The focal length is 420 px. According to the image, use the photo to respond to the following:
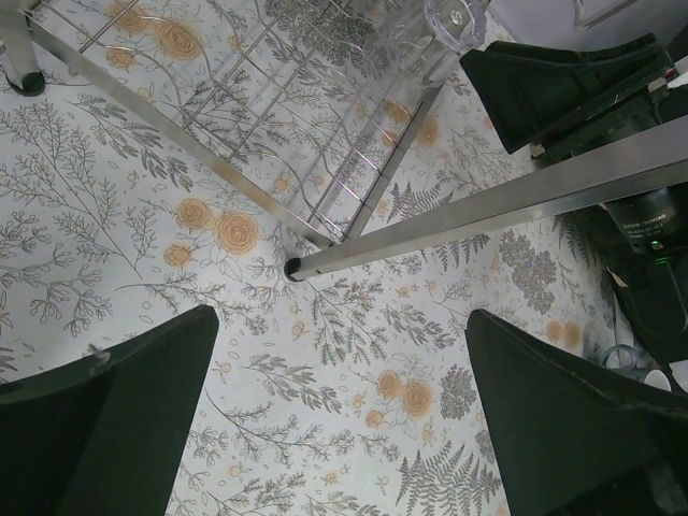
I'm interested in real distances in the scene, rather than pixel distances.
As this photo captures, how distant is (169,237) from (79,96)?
130 mm

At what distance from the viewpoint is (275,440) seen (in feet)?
1.247

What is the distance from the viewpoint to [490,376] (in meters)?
0.123

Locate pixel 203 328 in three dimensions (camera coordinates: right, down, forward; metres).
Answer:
(-0.048, 0.022, 0.139)

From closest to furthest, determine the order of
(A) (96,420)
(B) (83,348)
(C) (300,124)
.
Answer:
(A) (96,420)
(B) (83,348)
(C) (300,124)

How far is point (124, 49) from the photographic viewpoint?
350mm

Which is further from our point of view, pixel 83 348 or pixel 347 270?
pixel 347 270

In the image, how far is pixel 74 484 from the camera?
7.6cm

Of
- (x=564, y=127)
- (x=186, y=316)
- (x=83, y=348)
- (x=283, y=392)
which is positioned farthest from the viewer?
(x=283, y=392)

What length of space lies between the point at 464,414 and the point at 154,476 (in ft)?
1.458

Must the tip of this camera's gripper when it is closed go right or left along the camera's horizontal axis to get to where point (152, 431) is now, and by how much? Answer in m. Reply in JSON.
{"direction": "left", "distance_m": 0.045}

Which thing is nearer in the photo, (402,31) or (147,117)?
(147,117)

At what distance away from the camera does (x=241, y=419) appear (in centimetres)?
36.7

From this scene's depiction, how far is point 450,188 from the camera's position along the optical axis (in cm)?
51.2

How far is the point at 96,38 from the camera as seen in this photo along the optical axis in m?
0.338

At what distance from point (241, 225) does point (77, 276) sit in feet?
0.446

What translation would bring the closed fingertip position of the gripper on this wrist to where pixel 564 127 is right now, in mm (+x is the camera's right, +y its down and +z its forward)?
(155, -113, 138)

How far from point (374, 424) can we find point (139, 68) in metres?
0.399

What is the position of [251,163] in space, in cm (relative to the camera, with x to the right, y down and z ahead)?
(-9.0, -9.4, 39.4)

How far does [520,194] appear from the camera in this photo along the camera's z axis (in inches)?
6.70

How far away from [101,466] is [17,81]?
33.5 cm

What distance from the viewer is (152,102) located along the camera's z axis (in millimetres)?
356

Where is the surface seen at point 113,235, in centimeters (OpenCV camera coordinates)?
(-18.7, -2.2, 33.4)

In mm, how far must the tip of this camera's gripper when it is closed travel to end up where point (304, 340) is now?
262

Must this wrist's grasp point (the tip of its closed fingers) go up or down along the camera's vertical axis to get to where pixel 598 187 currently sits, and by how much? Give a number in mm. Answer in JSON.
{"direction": "up", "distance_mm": 44}

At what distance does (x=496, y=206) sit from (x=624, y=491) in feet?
0.431

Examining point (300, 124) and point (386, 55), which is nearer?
point (300, 124)
